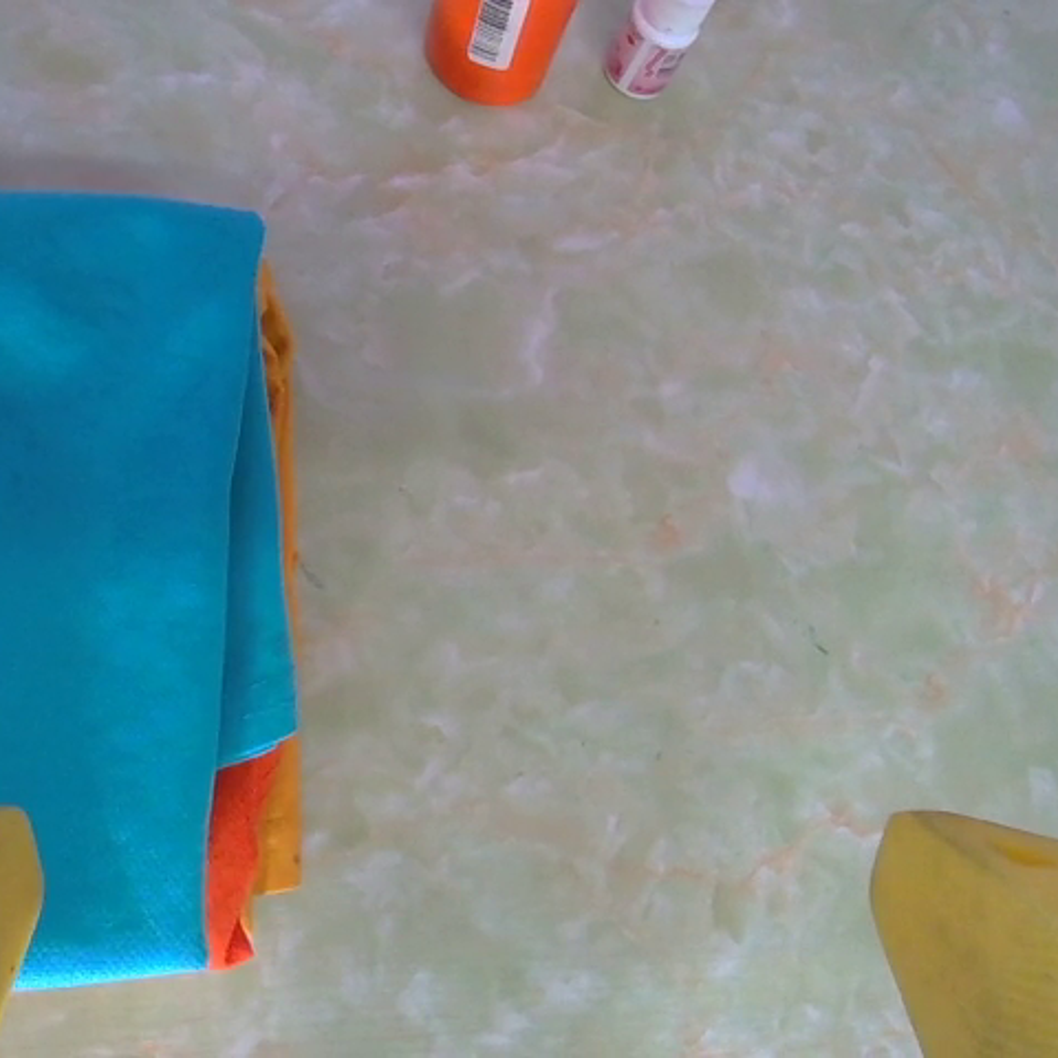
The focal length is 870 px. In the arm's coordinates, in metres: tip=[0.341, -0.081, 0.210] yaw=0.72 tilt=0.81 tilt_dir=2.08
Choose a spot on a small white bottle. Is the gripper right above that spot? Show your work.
Small white bottle: at (660, 31)
Spot straight below the gripper: (324, 781)
Error right in the image ≈ 0.113 m
Error up in the image ≈ 0.282 m
Image right, in the arm's axes = (cos(yaw), sin(yaw)) = (cos(0.72), sin(0.72)) = (0.752, 0.659)
Image up, in the arm's axes = (-sin(yaw), cos(yaw)) = (-0.659, 0.752)
Move = error right · image right + error up · image up = 0.113 · (0.752, 0.659) + 0.282 · (-0.659, 0.752) = (-0.101, 0.287) m
Goal = tip + move = (0.341, -0.081) + (-0.101, 0.287) = (0.240, 0.206) m
Length of the move = √((-0.101)² + 0.287²) = 0.304 m
Lined up (within 0.02 m)? 0.304 ≥ 0.02, so no
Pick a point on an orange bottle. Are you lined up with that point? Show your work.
Orange bottle: at (490, 49)
Spot straight below the gripper: (324, 781)
Error right in the image ≈ 0.046 m
Error up in the image ≈ 0.263 m
Image right, in the arm's axes = (cos(yaw), sin(yaw)) = (cos(0.72), sin(0.72)) = (0.752, 0.659)
Image up, in the arm's axes = (-sin(yaw), cos(yaw)) = (-0.659, 0.752)
Move = error right · image right + error up · image up = 0.046 · (0.752, 0.659) + 0.263 · (-0.659, 0.752) = (-0.139, 0.228) m
Goal = tip + move = (0.341, -0.081) + (-0.139, 0.228) = (0.202, 0.147) m
Length of the move = √((-0.139)² + 0.228²) = 0.267 m
Lined up (within 0.02 m)? 0.267 ≥ 0.02, so no
